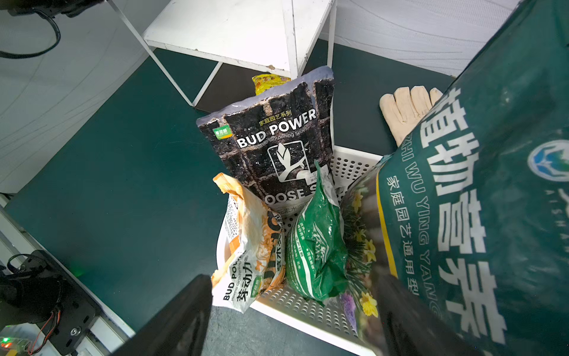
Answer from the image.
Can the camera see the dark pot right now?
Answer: no
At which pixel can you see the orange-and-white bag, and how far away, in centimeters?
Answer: (246, 246), 20.1cm
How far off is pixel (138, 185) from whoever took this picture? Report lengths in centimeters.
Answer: 44.1
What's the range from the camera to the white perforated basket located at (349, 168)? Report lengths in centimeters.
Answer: 35.6
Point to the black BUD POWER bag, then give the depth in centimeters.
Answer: (277, 144), 27.0cm
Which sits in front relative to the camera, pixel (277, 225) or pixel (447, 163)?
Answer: pixel (447, 163)
